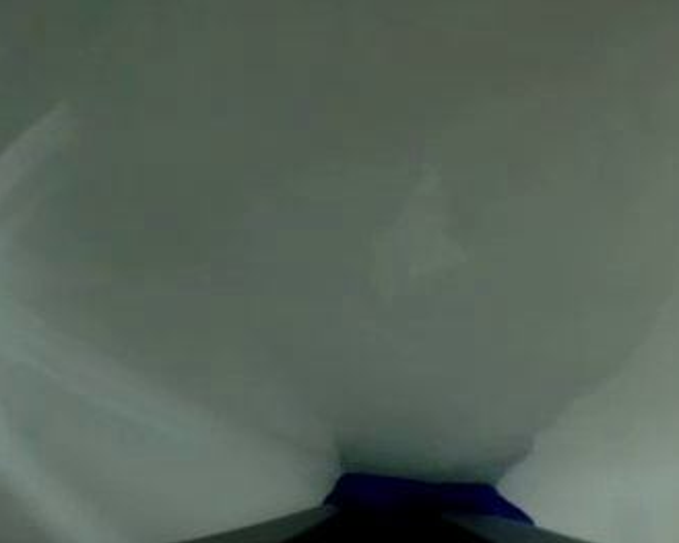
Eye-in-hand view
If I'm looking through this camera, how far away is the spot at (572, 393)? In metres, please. 0.065
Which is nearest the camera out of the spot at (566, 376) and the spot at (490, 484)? spot at (566, 376)
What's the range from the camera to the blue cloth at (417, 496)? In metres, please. 0.086
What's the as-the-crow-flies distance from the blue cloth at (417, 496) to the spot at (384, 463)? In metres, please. 0.019
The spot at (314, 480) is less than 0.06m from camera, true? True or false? false
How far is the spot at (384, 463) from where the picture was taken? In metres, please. 0.088
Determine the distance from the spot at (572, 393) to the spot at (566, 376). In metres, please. 0.006
